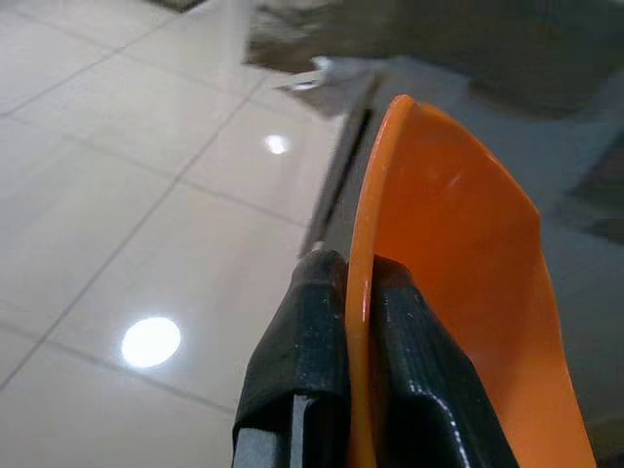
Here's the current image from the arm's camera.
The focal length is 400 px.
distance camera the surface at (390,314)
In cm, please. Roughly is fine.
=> 6 cm.
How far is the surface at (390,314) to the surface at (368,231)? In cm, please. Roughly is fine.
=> 2 cm.
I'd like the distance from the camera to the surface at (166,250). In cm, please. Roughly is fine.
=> 94 cm.
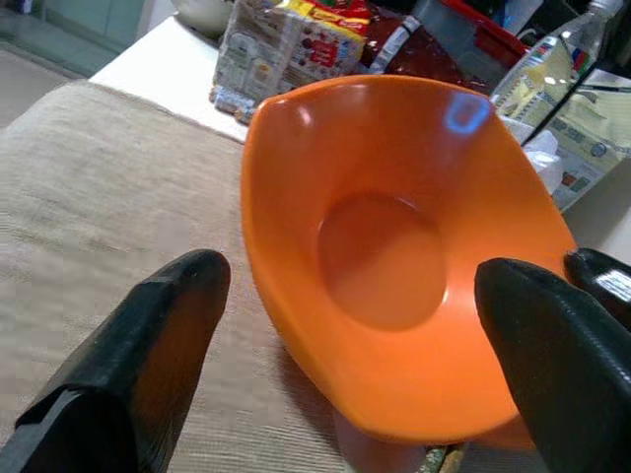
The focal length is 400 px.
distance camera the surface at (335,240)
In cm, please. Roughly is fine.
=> 24 cm.
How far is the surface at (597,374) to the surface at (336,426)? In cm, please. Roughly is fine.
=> 13 cm.
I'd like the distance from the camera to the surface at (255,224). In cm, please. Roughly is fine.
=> 17 cm.
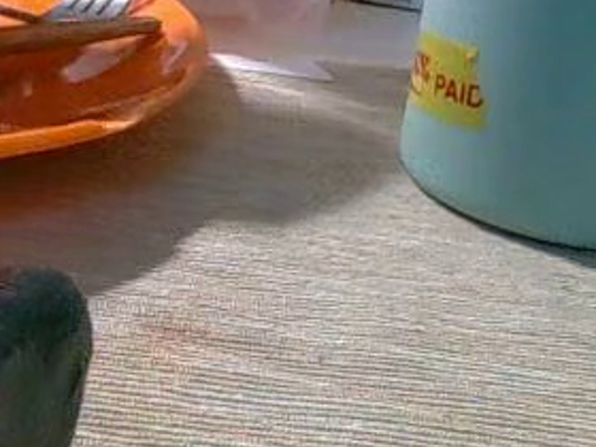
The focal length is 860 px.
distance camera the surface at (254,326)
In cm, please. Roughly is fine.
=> 14 cm.
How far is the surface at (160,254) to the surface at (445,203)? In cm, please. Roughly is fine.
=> 7 cm.
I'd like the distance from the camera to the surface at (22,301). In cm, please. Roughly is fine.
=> 8 cm.
